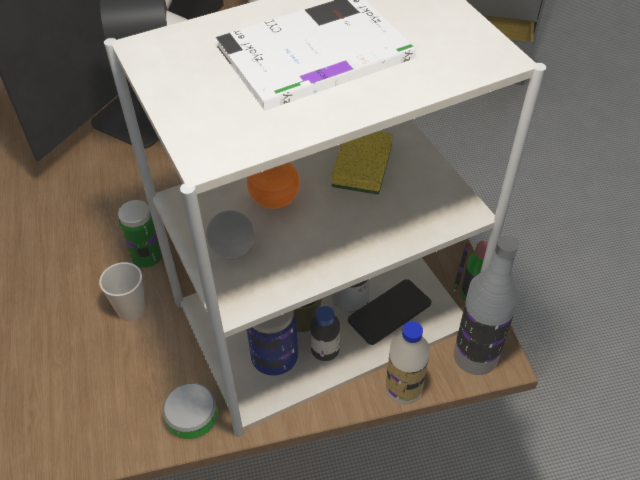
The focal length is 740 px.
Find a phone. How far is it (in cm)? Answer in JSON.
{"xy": [389, 311], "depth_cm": 130.8}
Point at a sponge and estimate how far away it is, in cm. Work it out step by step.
Location: (362, 163)
Edges: (338, 154), (385, 166)
Apparent size = √((385 - 338)² + (166 - 154)²) = 49 px
Actual size ≈ 7.6 cm
Depth = focal length · actual size / apparent size = 740 · 7.6 / 49 = 114.8 cm
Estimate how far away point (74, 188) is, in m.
1.54
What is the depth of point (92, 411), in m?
1.21
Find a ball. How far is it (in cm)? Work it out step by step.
Location: (230, 234)
Edges: (230, 210), (230, 257)
Apparent size = 257 - 210 = 47 px
Actual size ≈ 6.4 cm
Depth = focal length · actual size / apparent size = 740 · 6.4 / 47 = 100.8 cm
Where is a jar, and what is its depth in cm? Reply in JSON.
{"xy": [139, 233], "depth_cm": 132.2}
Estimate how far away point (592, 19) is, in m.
3.15
